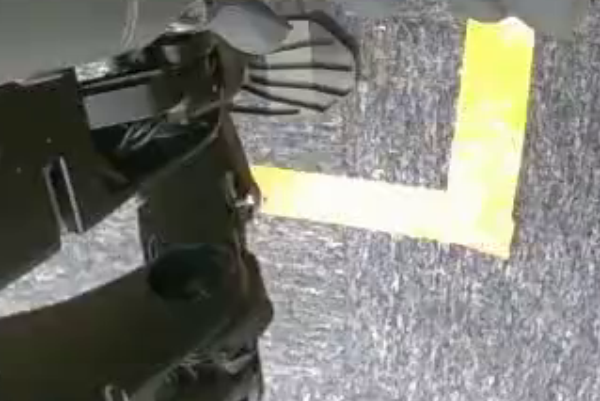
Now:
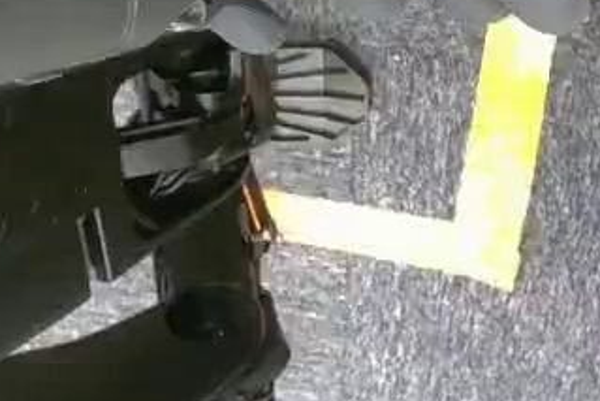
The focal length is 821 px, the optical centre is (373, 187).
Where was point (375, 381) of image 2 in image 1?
[376, 354]
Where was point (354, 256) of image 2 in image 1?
[350, 229]
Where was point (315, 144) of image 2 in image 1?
[305, 117]
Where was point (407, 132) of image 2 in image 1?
[396, 102]
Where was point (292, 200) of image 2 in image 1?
[287, 175]
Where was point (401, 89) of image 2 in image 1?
[388, 59]
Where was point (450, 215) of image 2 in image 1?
[443, 184]
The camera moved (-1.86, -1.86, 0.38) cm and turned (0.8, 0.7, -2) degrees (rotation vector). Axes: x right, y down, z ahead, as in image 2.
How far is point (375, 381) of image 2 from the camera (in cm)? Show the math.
In image 1: (376, 354)
Lens distortion: small
Corrected for the turn = (376, 354) rotated by (-0.8, -0.7, 2) degrees = (360, 366)
Shift in x = 360 - 375 = -15 px
Pixels from centre = 360 - 373 = -13 px
Depth = (focal length * move right - pixels from centre * move ahead) / shift = (821 * (-1.86) - (-13) * 0.38) / (-15) = (-1527.06 - (-4.94)) / (-15) = -1522.12 / (-15) = 101.5 cm
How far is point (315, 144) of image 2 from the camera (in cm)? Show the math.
In image 1: (305, 117)
Lens distortion: small
Corrected for the turn = (305, 117) rotated by (-0.8, -0.7, 2) degrees = (297, 126)
Shift in x = 297 - 315 = -18 px
Pixels from centre = 297 - 373 = -76 px
Depth = (focal length * move right - pixels from centre * move ahead) / shift = (821 * (-1.86) - (-76) * 0.38) / (-18) = (-1527.06 - (-28.88)) / (-18) = -1498.18 / (-18) = 83.2 cm
